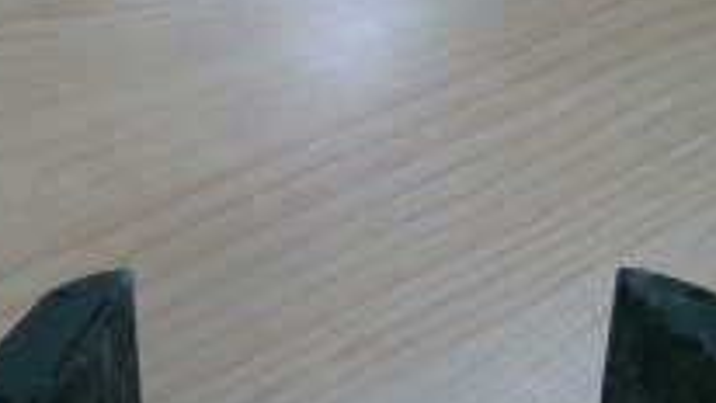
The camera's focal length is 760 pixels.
### distance from camera to the spot at pixel (331, 224) (m)?
0.200

### distance from camera to the spot at pixel (64, 199) (m)?
0.200

### distance from camera to the spot at pixel (502, 185) (m)?
0.213

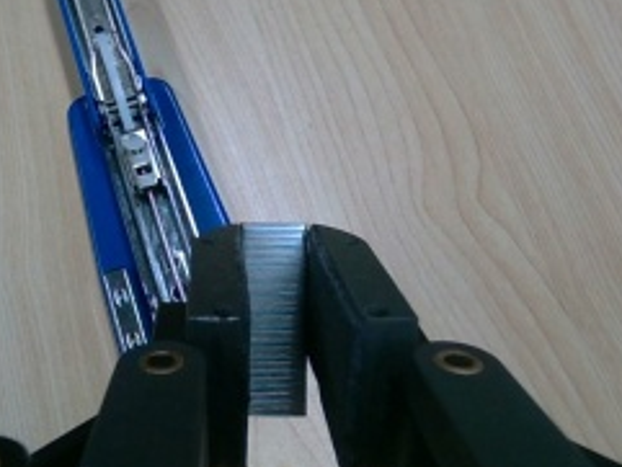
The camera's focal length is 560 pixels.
### distance from camera to the spot at pixel (375, 287) (m)?
0.084

### distance from camera to the spot at pixel (326, 16) (m)?
0.285

### distance from camera to the spot at pixel (336, 143) (m)?
0.260

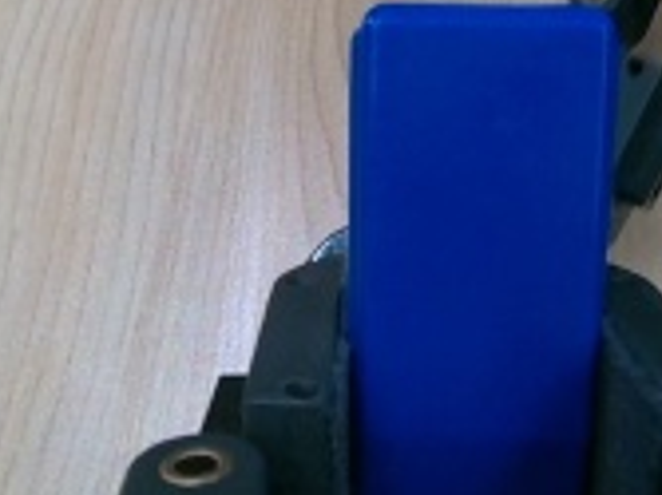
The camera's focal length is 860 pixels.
### distance from camera to the spot at pixel (382, 366) (m)?
0.072

### distance from camera to the spot at pixel (140, 176) (m)?
0.209

### distance from camera to the spot at pixel (521, 485) (m)?
0.073

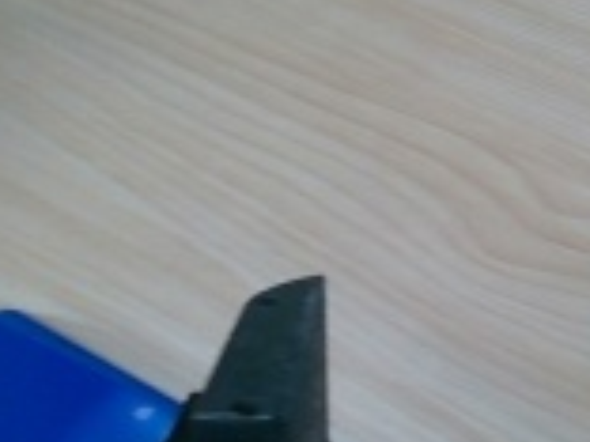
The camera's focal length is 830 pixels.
### distance from camera to the spot at pixel (470, 417) (m)?
0.185

### distance from camera to the spot at pixel (274, 96) (m)?
0.296

### distance from camera to the spot at pixel (247, 236) (m)?
0.245

